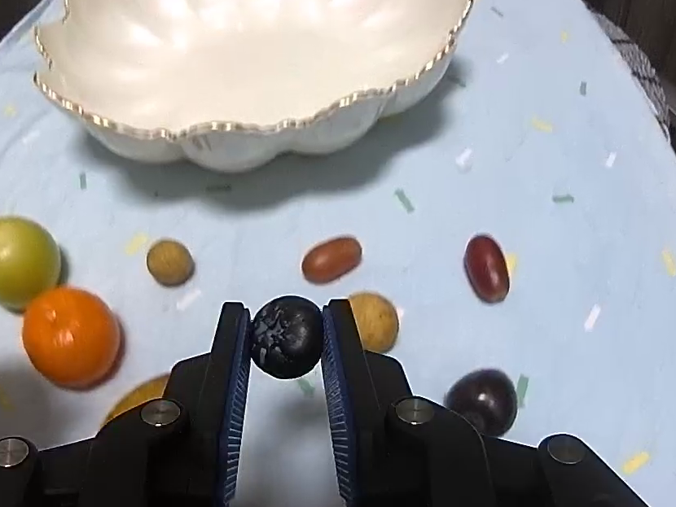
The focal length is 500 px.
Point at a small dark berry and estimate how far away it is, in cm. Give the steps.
Position in the image: (287, 337)
Endpoints: (287, 296), (287, 379)
Apparent span = 379 − 296 = 83 px
Actual span ≈ 2.0 cm
Depth = focal length × actual span / apparent span = 500 × 2.0 / 83 = 12.0 cm
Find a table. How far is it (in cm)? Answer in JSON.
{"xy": [642, 194], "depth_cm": 23.7}
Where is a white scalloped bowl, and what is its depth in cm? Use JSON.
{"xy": [252, 30], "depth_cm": 38.1}
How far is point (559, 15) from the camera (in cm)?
36.3
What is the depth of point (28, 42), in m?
0.420
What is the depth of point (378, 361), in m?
0.097
